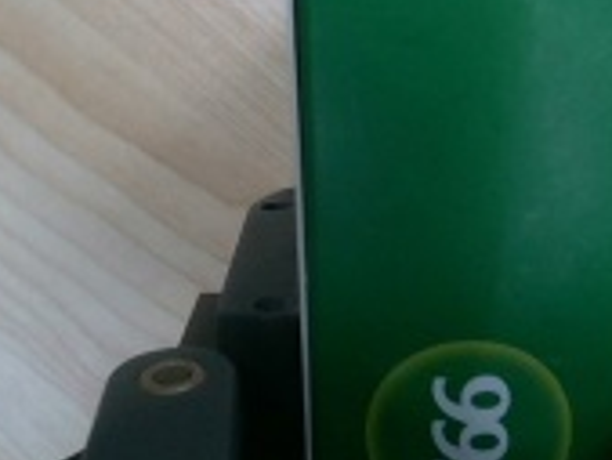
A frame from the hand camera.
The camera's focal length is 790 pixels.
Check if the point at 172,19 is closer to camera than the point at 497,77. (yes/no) No
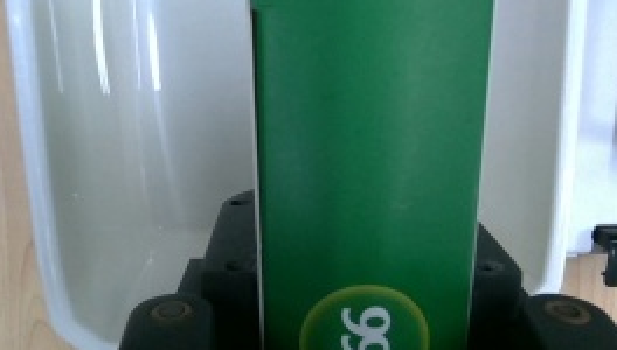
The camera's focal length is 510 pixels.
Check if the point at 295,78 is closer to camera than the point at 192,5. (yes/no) Yes
